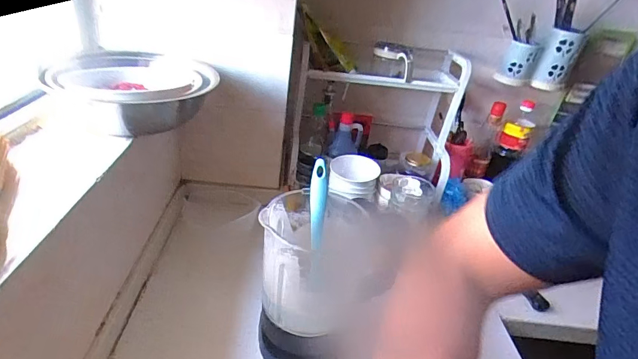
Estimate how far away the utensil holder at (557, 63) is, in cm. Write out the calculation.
Endpoints: (570, 30), (545, 90)
Actual size: about 16.5 cm
Size in the image = sqrt((570 - 545)^2 + (90 - 30)^2) = 65 px
Focal length: about 380 px
Depth = focal length * actual size / size in the image = 380 * 16.5 / 65 = 96.5 cm
